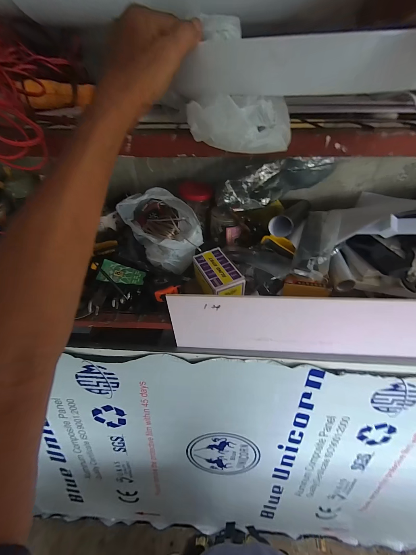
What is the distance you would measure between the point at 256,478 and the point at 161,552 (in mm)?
511

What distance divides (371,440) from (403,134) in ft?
2.765

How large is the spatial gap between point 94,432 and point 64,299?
792 mm

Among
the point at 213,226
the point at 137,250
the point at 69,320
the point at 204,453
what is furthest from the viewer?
the point at 204,453

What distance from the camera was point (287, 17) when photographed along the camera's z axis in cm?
29.3

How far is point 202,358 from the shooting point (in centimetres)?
57.1

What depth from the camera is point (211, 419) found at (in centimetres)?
111.3

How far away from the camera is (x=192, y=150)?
27.7cm

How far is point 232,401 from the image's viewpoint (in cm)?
112.4

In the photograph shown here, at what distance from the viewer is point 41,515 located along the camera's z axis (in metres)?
0.962

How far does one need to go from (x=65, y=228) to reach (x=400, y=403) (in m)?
0.853

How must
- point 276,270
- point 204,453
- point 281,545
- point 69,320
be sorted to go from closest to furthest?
point 69,320 < point 276,270 < point 204,453 < point 281,545

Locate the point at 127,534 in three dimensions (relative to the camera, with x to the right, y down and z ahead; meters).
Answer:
(-0.360, 1.148, 1.011)

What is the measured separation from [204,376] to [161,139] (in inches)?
43.52

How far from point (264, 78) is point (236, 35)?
0.057 m

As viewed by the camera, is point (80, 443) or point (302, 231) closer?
point (302, 231)

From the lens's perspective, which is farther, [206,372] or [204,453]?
[206,372]

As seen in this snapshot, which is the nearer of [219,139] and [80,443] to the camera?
[219,139]

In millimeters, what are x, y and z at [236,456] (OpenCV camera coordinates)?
(95, 602, 759)

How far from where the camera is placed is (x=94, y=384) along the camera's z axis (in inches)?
25.05

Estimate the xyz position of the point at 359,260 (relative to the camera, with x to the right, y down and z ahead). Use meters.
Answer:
(0.409, -0.046, 0.610)

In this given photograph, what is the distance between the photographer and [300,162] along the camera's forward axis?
60.4cm

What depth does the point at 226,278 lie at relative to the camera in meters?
0.505
